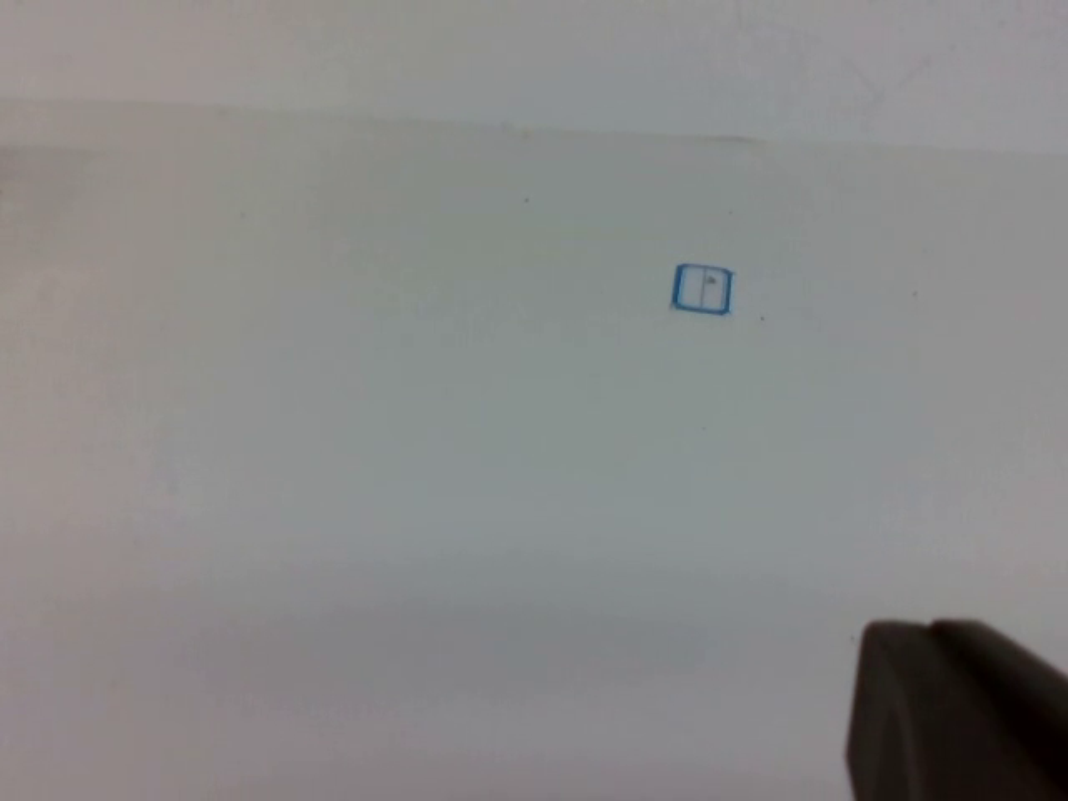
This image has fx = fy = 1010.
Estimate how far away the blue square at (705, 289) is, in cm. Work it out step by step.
Actual size ≈ 2.4 cm
Opposite edges: (674, 286), (731, 292)
Size in the image = √((731 - 674)² + (292 - 286)²) = 57 px
Distance = focal length · actual size / size in the image = 1010 · 2.4 / 57 = 42.5 cm
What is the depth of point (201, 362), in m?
0.382
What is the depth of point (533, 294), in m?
0.425
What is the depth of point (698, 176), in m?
0.503
